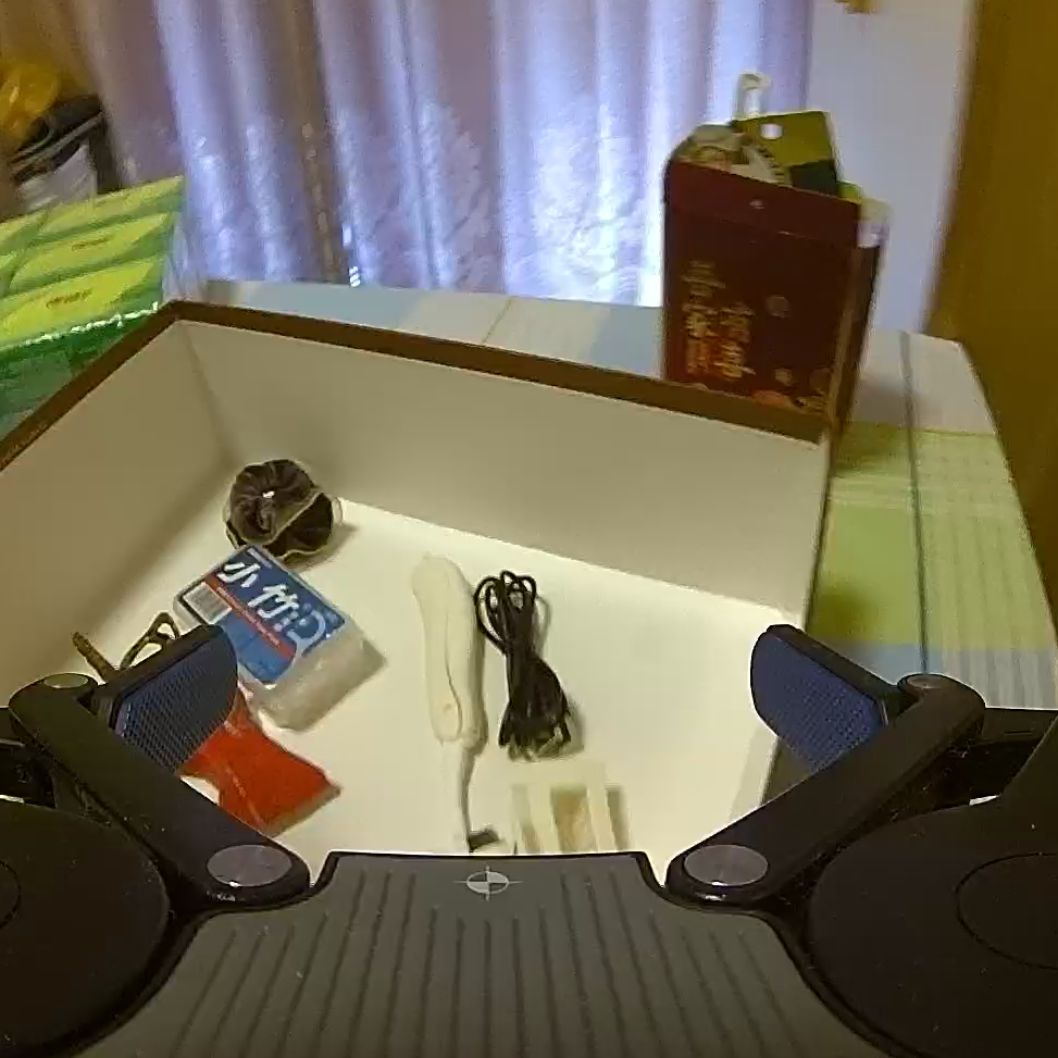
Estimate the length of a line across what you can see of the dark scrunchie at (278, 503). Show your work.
Real size ≈ 6.1 cm
Edge pixels: (229, 490), (336, 532)
Size in pixels = √((336 − 229)² + (532 − 490)²) = 115 px
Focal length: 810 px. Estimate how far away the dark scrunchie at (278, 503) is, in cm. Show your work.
Distance = focal length × real size / size in pixels = 810 × 6.1 / 115 = 43.0 cm
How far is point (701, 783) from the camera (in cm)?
30.0
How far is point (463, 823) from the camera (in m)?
0.29
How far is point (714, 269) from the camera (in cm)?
39.5
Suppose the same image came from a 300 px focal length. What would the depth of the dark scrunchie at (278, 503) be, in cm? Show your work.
Distance = focal length × real size / size in pixels = 300 × 6.1 / 115 = 15.9 cm
